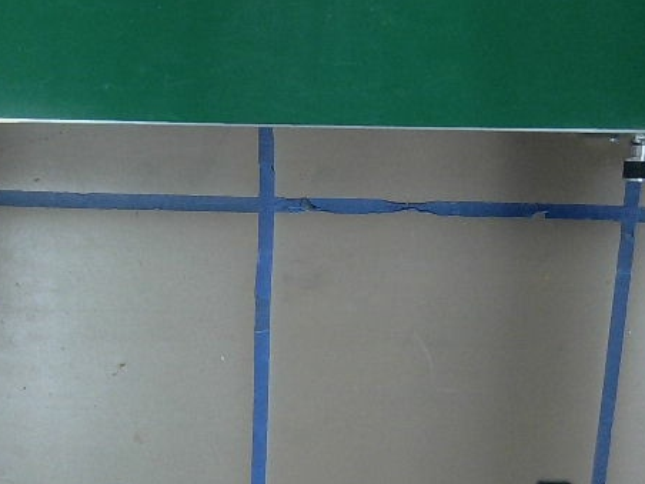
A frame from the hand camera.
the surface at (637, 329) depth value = 46.1 cm
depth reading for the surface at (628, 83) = 36.1 cm
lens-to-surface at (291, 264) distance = 43.6 cm
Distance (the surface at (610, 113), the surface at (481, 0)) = 9.0 cm
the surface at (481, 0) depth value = 35.1 cm
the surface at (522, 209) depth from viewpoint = 44.3 cm
